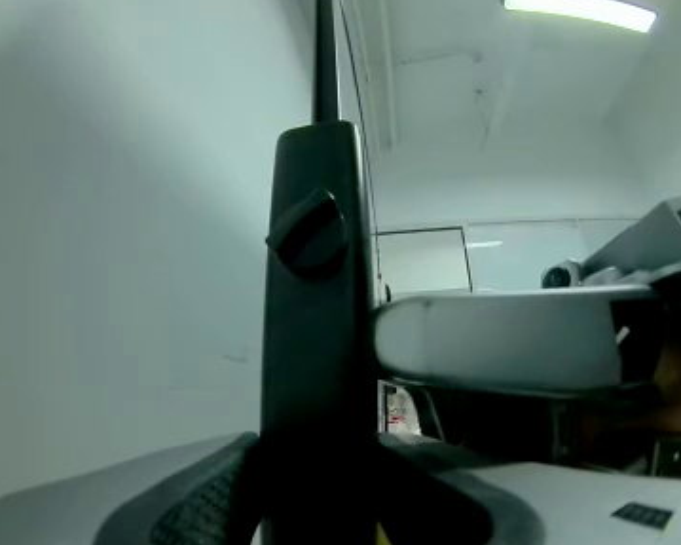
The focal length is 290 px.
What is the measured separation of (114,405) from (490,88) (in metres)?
3.120

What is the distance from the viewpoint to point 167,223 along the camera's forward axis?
44.1 centimetres

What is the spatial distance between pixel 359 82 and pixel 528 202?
184.3 cm

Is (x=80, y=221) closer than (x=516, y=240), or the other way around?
(x=80, y=221)

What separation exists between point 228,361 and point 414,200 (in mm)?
2440

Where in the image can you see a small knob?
(310, 230)

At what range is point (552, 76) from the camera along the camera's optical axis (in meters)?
1.986

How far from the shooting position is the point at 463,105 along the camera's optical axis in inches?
94.72

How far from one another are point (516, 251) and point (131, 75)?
2.783 metres

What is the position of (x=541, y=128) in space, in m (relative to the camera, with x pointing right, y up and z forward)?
(2.100, 1.524, 2.539)

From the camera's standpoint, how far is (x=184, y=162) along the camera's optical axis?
48.7cm

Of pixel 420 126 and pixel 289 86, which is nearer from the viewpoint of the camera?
pixel 289 86

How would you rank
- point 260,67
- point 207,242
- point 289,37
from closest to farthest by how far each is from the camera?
point 207,242
point 260,67
point 289,37

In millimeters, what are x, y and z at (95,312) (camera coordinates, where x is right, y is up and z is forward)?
(-306, -46, 287)

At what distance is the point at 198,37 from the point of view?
19.84 inches

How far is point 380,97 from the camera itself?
2.204 meters

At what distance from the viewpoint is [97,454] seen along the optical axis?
24.7 centimetres

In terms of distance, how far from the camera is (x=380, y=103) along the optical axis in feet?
7.419
